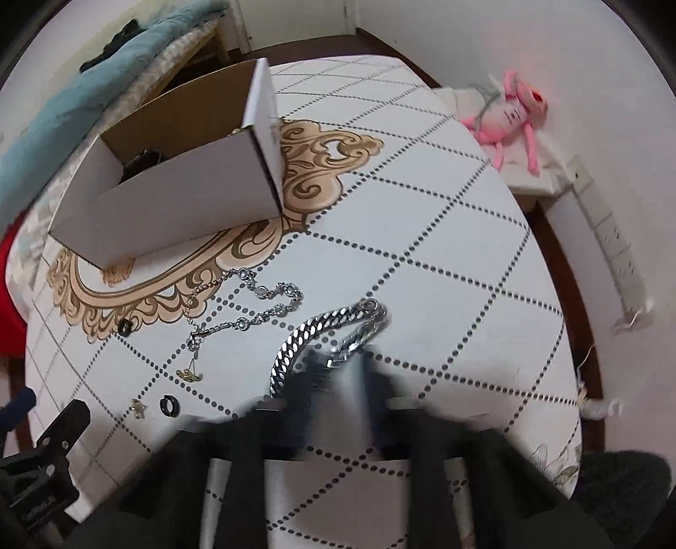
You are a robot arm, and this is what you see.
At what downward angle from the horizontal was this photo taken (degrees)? 67°
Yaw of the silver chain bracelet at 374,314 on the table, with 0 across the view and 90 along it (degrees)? 28°
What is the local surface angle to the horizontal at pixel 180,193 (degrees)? 89°
